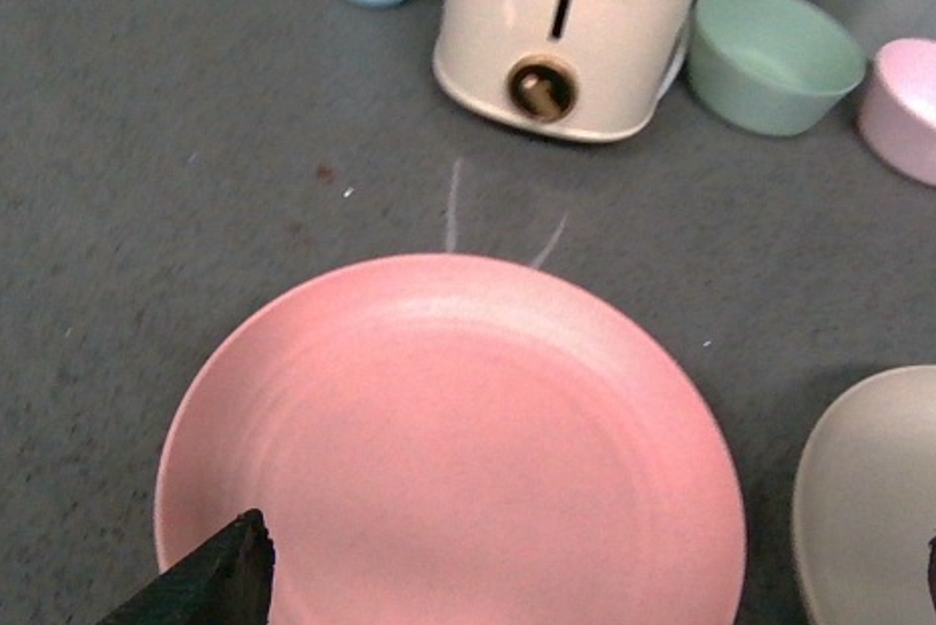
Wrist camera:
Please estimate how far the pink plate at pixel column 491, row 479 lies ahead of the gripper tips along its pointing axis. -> 7.6 in.
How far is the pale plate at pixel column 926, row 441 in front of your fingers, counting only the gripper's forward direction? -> 9.8 in.
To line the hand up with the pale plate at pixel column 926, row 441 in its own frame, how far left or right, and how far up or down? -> 7.5 in to the right and 6.2 in down.
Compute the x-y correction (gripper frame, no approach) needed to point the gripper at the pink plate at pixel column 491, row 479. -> 0.9 in to the left and 5.4 in down.
